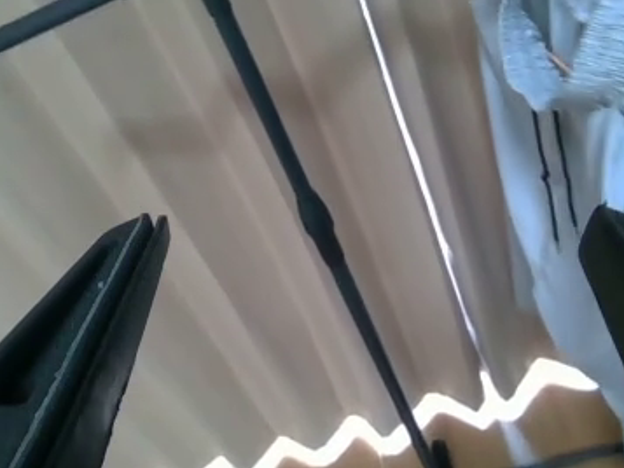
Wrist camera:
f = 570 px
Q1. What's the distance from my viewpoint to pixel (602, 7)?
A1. ~38.8 cm

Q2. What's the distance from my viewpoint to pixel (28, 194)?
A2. ~93.1 cm

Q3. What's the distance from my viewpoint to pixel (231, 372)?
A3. ~121.8 cm

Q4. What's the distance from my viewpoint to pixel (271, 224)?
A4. ~97.0 cm

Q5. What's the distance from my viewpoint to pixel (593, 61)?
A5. ~39.4 cm

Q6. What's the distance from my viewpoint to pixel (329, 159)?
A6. ~94.2 cm

